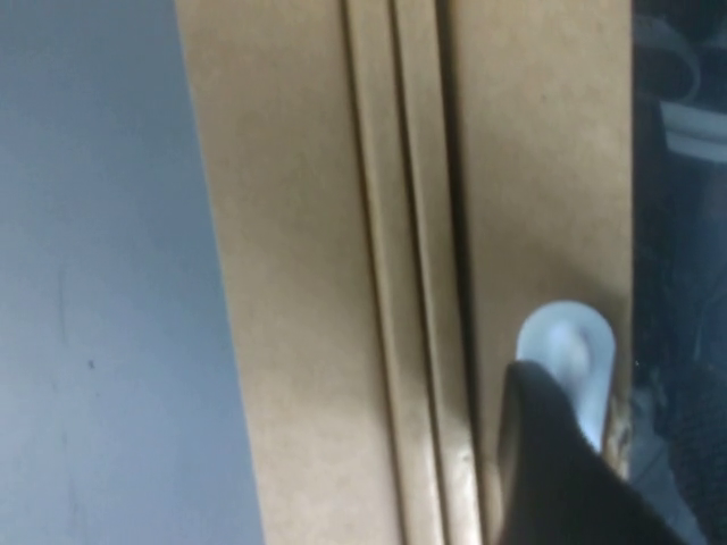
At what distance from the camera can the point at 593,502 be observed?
6.5cm

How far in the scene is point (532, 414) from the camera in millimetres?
90

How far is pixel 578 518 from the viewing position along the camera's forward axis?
0.061 m

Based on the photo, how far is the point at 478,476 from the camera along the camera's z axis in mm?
128

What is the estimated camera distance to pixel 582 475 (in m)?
0.073

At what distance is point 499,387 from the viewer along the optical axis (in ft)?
0.409

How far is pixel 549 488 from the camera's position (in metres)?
0.069

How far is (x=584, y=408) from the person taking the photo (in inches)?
4.70

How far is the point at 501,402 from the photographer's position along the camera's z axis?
125mm
